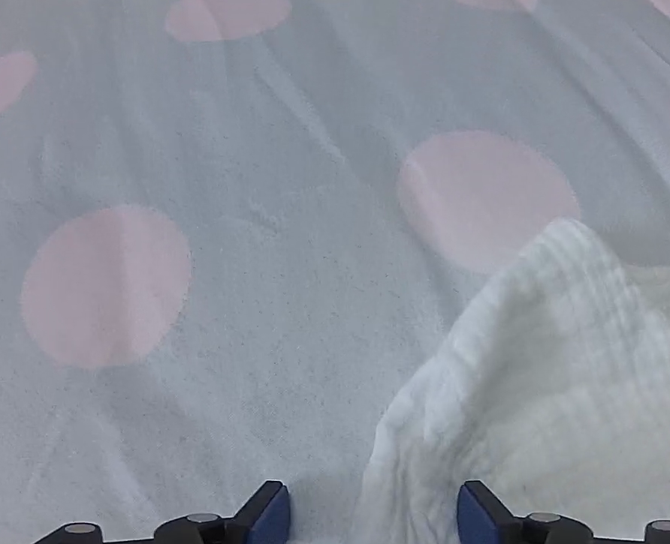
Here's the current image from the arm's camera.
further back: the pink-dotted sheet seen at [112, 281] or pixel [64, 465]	pink-dotted sheet seen at [112, 281]
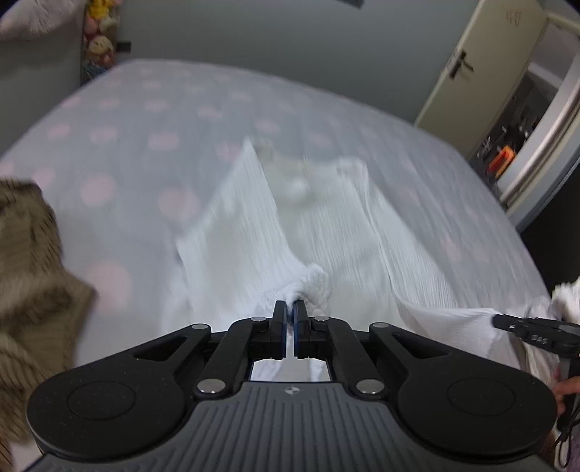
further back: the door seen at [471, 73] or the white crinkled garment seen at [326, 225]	door
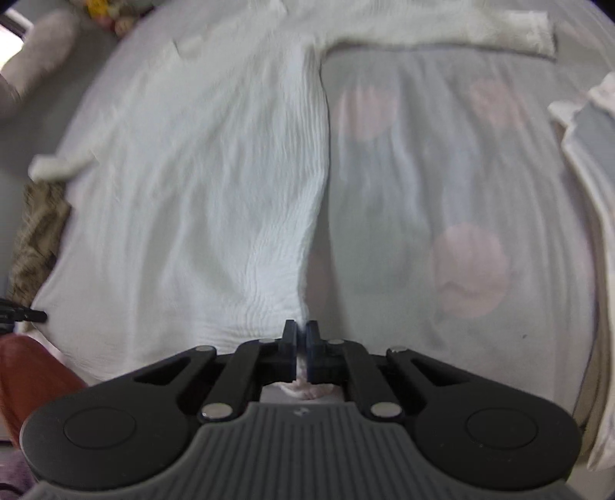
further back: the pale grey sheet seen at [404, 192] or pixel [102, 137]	pixel [102, 137]
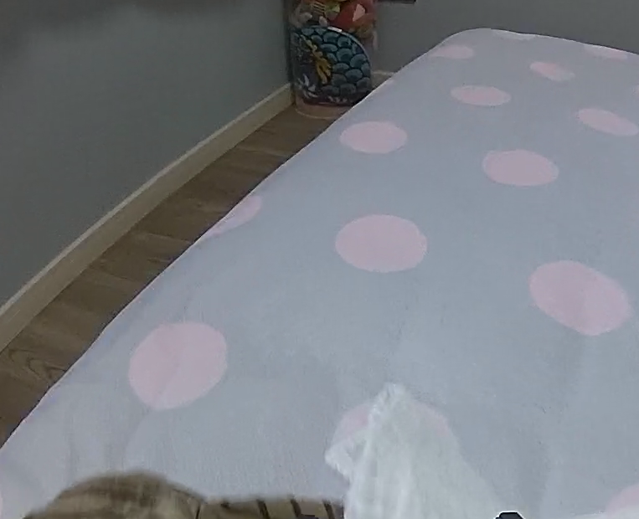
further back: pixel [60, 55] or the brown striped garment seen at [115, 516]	pixel [60, 55]
